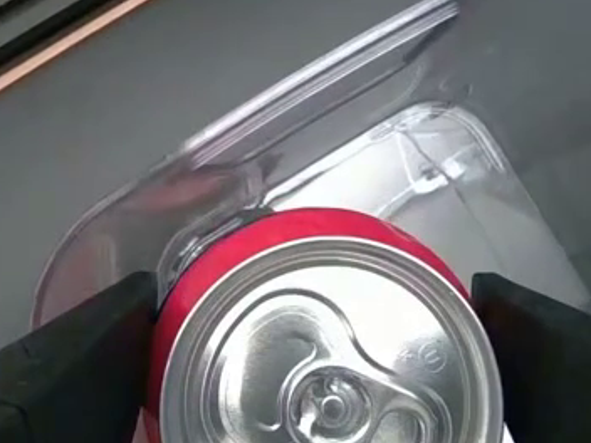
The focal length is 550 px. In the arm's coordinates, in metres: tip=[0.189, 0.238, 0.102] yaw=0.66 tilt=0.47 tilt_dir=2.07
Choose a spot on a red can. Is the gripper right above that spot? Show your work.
Red can: pixel (318, 371)
Spot straight below the gripper: (325, 298)
Error right in the picture ~ -0.005 m
Error up in the picture ~ -0.010 m
Picture right, in the arm's axes = (cos(yaw), sin(yaw)) = (cos(0.66), sin(0.66)) = (0.790, 0.613)
Picture up, in the arm's axes = (-sin(yaw), cos(yaw)) = (-0.613, 0.790)
Move = error right * picture right + error up * picture up = -0.005 * (0.790, 0.613) + (-0.010) * (-0.613, 0.790) = (0.002, -0.011) m
Target = tip + move = (0.189, 0.238) + (0.002, -0.011) = (0.191, 0.227) m
Length of the move = sqrt(0.002**2 + (-0.011)**2) = 0.011 m
Lined up (within 0.02 m)? 0.011 < 0.02, so yes
